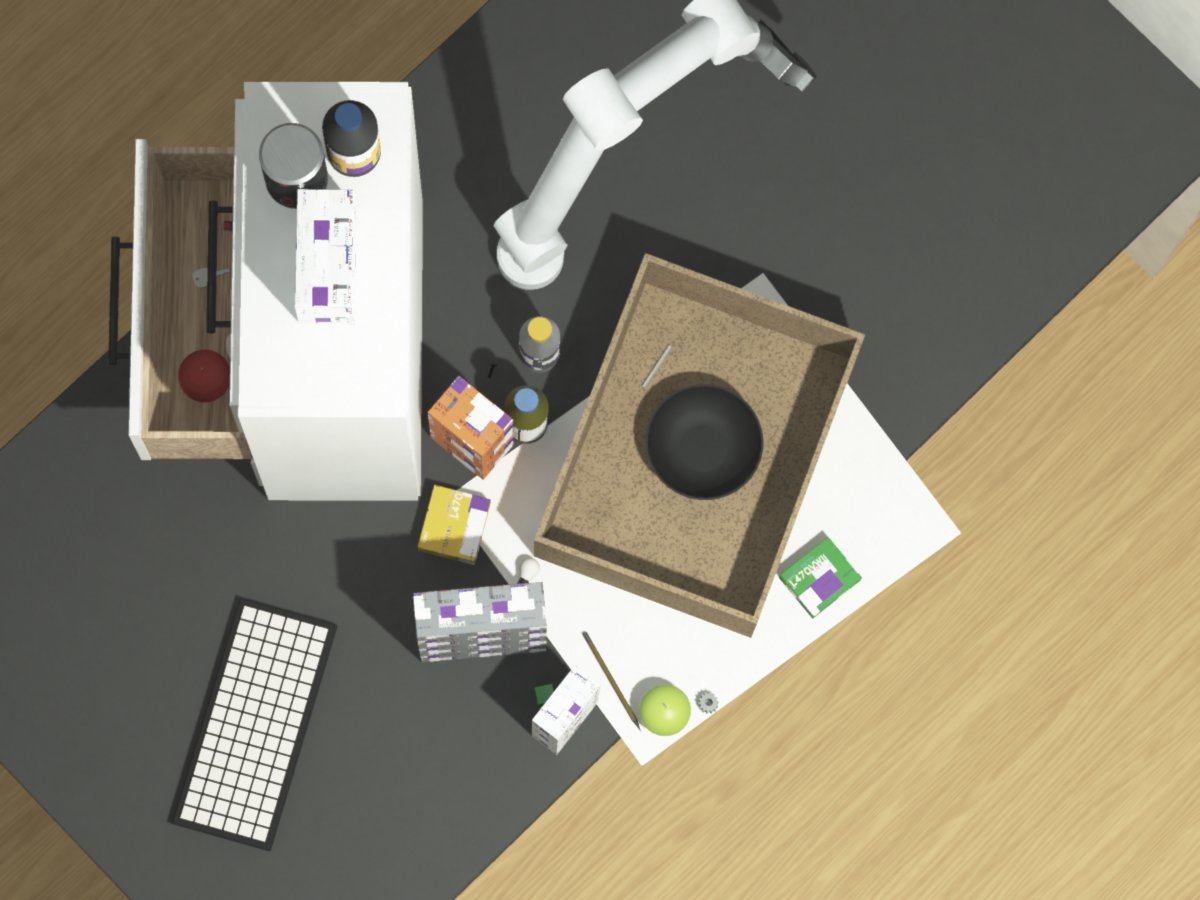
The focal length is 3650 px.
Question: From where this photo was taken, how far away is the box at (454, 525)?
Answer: About 15.4 ft from the camera.

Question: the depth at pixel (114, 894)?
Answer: Somewhere near 17.6 ft.

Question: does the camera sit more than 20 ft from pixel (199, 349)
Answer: no

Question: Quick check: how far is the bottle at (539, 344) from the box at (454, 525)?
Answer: Estimated: 0.9 ft.

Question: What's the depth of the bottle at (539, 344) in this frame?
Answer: The camera is 15.3 ft from the bottle at (539, 344).

